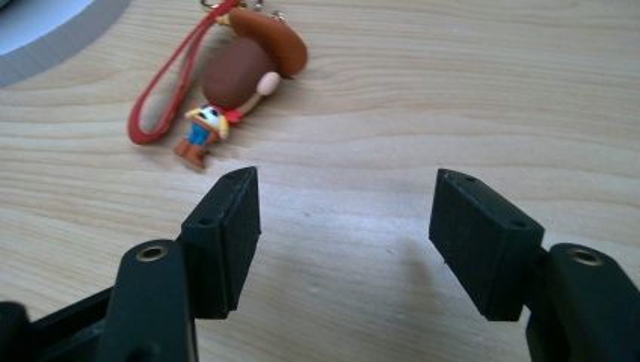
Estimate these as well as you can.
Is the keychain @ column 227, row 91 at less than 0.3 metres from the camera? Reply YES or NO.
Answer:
YES
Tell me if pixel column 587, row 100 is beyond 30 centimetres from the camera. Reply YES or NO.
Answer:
NO
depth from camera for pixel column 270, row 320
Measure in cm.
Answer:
around 10.9 centimetres
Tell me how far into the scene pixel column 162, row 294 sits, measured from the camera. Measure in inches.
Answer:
around 2.1 inches
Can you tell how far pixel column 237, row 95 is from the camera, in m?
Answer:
around 0.136 metres
